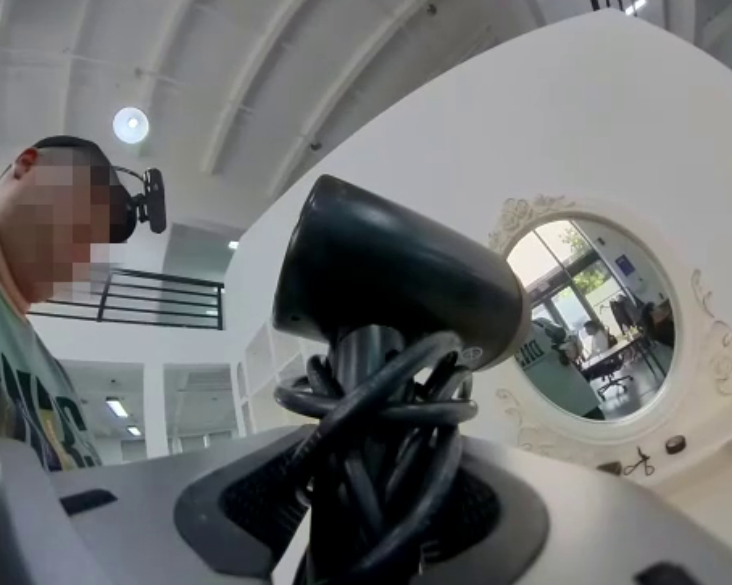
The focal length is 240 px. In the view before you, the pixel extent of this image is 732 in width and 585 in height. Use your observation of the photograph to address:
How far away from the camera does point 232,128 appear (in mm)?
3905

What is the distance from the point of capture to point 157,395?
191.5 centimetres

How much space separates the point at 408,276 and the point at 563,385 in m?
0.696

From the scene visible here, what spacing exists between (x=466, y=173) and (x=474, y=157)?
0.071 m

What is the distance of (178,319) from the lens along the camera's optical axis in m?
2.810

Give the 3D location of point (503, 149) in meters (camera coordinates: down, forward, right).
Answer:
(-0.495, 0.719, 0.468)

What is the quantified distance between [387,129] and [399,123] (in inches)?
3.02

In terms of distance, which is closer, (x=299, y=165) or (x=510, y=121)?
(x=510, y=121)

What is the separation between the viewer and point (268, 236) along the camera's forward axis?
2.209 meters

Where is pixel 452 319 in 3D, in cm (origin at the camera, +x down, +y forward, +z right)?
(1.2, 10.7, 3.9)

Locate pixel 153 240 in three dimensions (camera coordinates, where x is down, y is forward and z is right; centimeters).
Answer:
(-93.0, 327.7, -351.8)

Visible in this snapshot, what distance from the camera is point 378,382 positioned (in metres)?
0.084

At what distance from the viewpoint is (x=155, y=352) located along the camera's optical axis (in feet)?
7.044

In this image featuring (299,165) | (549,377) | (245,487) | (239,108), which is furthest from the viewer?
(299,165)

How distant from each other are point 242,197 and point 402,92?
13.151 ft

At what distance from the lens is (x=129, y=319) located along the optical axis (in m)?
2.360

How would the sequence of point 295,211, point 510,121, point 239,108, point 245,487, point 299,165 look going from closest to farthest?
1. point 245,487
2. point 510,121
3. point 295,211
4. point 239,108
5. point 299,165

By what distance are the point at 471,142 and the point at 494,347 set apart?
982 mm

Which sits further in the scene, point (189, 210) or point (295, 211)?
point (189, 210)

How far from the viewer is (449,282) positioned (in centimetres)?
10.6

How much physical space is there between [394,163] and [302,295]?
1.200 metres

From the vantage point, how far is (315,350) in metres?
0.950

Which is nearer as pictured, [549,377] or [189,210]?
[549,377]
